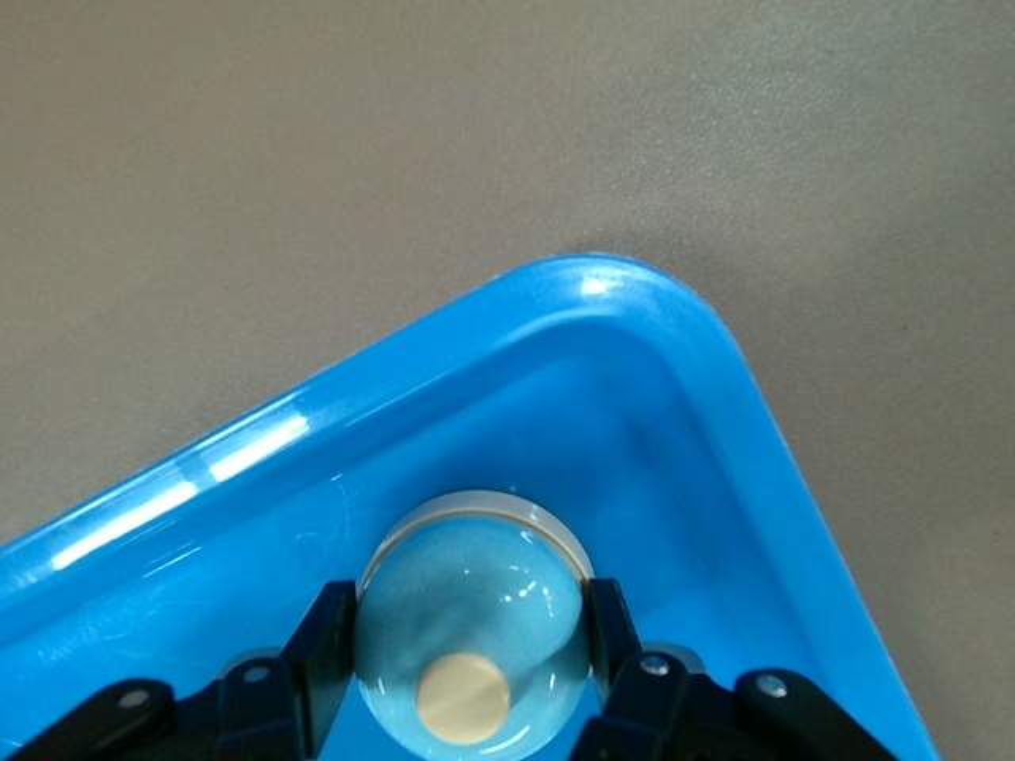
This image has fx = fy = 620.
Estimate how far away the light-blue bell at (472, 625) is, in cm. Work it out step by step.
True size ≈ 5.2 cm
Endpoints: (356, 622), (586, 629)
Apparent size = √((586 − 356)² + (629 − 622)²) = 230 px
Depth = focal length × true size ÷ apparent size = 620 × 5.2 ÷ 230 = 14.0 cm
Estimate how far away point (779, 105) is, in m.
0.153
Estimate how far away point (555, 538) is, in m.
0.146
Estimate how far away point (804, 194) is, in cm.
15.6
